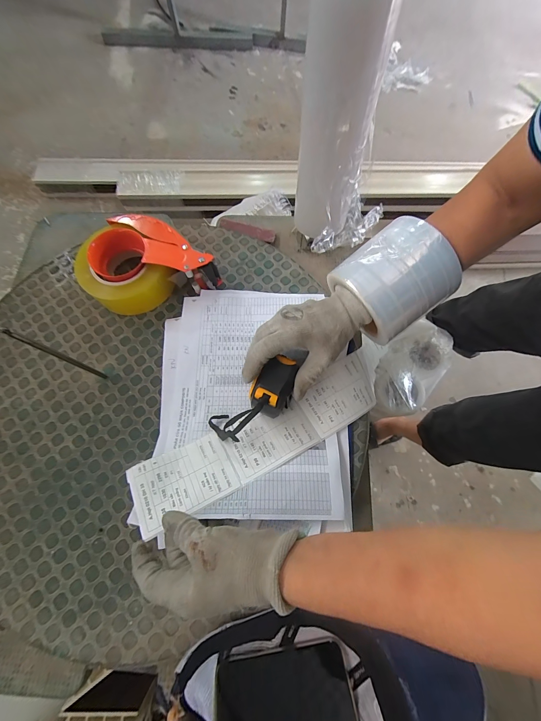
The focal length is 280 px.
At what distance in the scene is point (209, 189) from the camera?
1.137 metres

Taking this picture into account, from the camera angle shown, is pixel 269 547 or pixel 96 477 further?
pixel 96 477

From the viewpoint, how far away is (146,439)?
365mm

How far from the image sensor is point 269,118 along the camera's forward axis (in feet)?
4.706

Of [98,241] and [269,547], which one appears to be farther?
[98,241]

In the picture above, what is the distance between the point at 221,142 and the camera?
1457 millimetres

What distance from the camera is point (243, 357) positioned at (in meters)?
0.385

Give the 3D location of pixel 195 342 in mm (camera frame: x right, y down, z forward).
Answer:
(-105, -25, 391)

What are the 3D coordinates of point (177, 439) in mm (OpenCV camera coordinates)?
(-114, 97, 344)

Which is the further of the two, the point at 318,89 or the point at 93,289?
the point at 93,289

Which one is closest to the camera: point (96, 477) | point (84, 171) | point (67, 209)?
point (96, 477)

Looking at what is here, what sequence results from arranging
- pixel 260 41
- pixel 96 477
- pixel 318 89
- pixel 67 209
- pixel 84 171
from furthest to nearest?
1. pixel 260 41
2. pixel 67 209
3. pixel 84 171
4. pixel 96 477
5. pixel 318 89

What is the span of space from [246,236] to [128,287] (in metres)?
0.204

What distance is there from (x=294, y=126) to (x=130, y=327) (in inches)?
62.92

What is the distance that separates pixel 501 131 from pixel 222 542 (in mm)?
2085

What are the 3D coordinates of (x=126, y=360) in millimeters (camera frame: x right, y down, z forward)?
(-206, 0, 400)

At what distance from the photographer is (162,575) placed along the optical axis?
24.1 centimetres

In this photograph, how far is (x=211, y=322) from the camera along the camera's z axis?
397 mm

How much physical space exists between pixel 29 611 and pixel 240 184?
1315mm

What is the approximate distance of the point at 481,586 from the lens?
0.181 meters

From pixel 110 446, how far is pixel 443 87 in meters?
2.192

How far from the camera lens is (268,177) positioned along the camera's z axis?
1149 millimetres

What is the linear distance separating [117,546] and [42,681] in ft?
0.575
